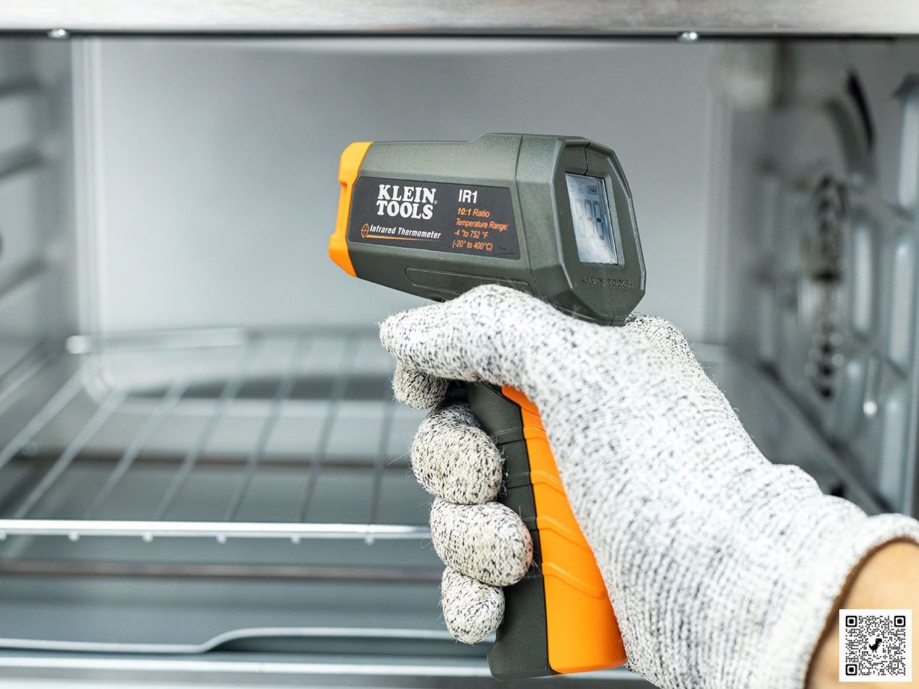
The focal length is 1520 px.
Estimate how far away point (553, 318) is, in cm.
46.4
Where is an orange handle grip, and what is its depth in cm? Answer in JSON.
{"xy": [555, 556], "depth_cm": 48.0}
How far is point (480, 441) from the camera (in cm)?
48.5
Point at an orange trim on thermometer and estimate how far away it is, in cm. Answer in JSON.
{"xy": [566, 565], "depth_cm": 47.9}
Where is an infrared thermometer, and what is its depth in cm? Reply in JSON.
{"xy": [542, 257], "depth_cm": 46.2}
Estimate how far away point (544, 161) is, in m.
0.461
